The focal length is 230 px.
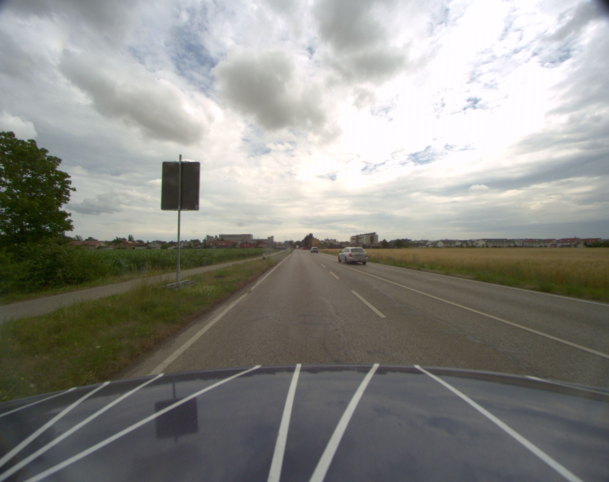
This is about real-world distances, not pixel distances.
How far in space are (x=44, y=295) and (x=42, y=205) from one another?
422cm

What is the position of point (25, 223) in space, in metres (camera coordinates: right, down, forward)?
(-12.56, -0.77, 10.07)

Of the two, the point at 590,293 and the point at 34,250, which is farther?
the point at 34,250

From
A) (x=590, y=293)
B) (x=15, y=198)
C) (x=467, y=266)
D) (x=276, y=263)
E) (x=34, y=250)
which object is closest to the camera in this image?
(x=590, y=293)

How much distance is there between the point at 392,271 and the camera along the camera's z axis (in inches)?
595

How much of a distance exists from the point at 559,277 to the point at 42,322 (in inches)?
618

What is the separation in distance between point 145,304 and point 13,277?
651 cm

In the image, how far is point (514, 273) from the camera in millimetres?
9314

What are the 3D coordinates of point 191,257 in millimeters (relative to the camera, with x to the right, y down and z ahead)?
(-10844, 1577, 21619)

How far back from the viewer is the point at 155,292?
247 inches

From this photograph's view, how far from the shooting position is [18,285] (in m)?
8.01

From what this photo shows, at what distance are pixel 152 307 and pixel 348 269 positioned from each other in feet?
41.2

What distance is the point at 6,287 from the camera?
7467 mm

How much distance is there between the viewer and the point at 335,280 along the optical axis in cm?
1102

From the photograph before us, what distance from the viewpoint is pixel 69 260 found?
31.0ft

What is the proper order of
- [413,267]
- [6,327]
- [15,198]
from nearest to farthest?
[6,327] < [15,198] < [413,267]

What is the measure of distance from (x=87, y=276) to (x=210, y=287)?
672 cm

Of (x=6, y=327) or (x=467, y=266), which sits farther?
(x=467, y=266)

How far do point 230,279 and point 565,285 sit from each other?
12.8 m

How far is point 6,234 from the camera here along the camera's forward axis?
9035 millimetres

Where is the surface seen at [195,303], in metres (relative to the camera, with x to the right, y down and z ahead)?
(-2.96, 1.68, 6.07)

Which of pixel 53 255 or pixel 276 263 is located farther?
pixel 276 263

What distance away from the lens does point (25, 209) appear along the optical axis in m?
8.92
